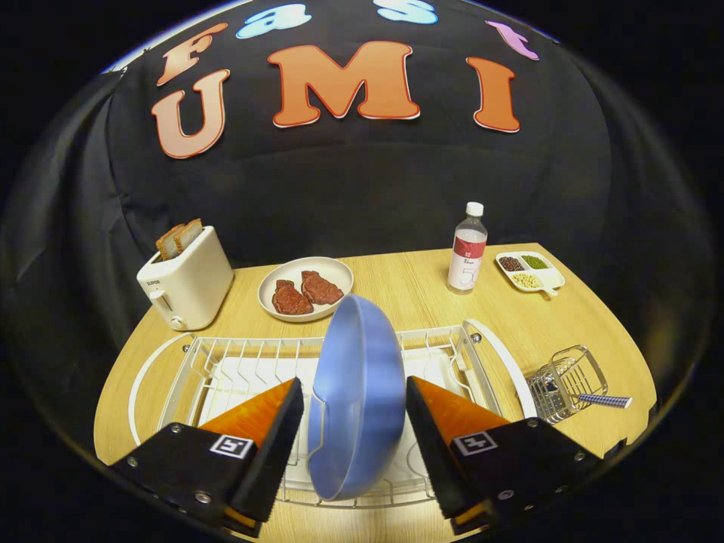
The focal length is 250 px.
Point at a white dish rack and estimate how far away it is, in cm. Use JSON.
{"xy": [239, 366], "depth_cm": 33.5}
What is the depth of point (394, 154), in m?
0.512
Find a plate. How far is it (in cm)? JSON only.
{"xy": [332, 270], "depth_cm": 53.8}
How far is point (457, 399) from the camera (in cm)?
10.6
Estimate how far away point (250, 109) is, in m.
0.414
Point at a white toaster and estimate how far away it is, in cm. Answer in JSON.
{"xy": [185, 283], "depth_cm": 35.2}
